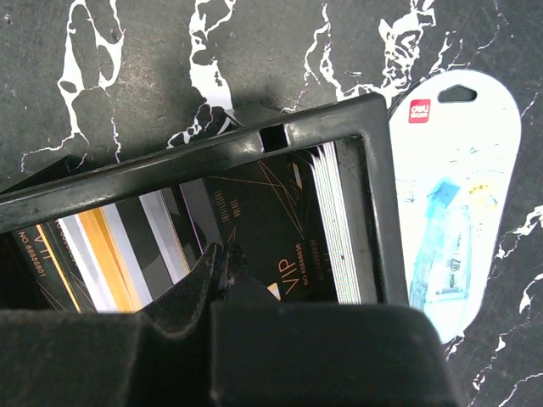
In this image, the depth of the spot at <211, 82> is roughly 6.7 inches.
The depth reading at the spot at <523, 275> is 9.7 inches.
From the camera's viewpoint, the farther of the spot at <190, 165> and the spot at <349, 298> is the spot at <349, 298>.
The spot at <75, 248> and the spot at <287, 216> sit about 3.8 inches from each other.
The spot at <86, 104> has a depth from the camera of 6.4 inches.
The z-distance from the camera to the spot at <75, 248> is 6.2 inches.
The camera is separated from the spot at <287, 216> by 6.8 inches.
